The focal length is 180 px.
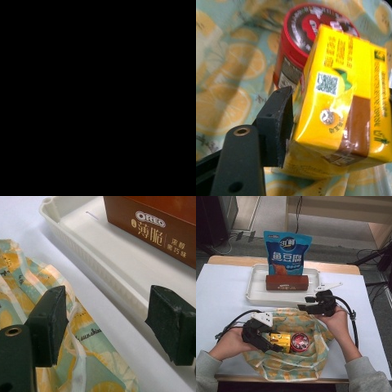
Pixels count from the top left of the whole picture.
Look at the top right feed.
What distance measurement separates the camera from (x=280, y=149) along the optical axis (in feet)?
0.247

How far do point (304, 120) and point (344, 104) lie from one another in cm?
2.0

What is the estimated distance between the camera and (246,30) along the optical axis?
0.216 meters

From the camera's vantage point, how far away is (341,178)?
112 mm

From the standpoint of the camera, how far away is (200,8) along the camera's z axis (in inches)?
4.94

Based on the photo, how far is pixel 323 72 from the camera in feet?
0.263

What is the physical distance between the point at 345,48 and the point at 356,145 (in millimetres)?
50

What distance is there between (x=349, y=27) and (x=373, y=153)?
0.119m

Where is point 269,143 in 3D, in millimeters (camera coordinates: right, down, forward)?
(-9, 18, 74)

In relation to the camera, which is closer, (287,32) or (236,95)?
(287,32)

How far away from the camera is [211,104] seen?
17.0cm

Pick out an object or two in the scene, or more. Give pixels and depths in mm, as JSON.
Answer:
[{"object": "yellow carton", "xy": [344, 101], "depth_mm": 75}]

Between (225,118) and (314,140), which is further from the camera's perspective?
(225,118)

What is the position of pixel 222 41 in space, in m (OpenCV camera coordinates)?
(-0.059, -0.047, 0.157)

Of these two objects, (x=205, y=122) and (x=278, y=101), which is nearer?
(x=278, y=101)

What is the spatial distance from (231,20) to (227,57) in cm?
4.8

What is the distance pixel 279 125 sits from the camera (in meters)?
0.072

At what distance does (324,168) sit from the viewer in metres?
0.097
